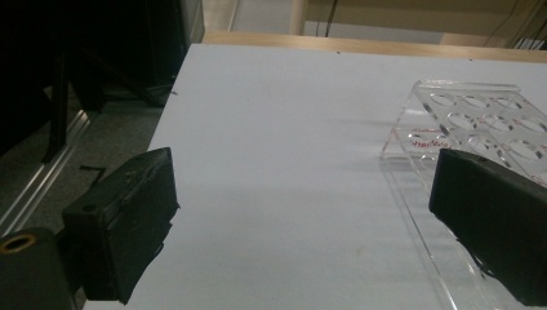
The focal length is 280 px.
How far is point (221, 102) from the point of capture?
0.283 m

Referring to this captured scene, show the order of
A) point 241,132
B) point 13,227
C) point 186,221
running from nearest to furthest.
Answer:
point 186,221, point 241,132, point 13,227

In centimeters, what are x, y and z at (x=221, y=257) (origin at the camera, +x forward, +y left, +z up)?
(17.0, 3.1, -6.2)

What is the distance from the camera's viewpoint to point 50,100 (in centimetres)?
113.1

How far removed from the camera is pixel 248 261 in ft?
0.556

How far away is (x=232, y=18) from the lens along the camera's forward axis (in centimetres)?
233.7

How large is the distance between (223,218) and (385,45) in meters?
0.426

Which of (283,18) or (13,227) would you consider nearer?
(13,227)

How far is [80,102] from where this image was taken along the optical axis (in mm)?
1288

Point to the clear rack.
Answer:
(472, 123)

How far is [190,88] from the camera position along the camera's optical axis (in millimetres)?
296

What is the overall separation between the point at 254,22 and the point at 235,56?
2187mm

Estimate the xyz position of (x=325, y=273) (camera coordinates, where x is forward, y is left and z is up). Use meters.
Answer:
(0.168, -0.032, -0.071)

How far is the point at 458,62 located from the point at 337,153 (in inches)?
11.54

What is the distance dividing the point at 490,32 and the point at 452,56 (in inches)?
54.18

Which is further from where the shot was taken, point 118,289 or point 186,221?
point 186,221

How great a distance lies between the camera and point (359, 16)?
1422mm

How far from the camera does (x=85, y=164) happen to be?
1094mm
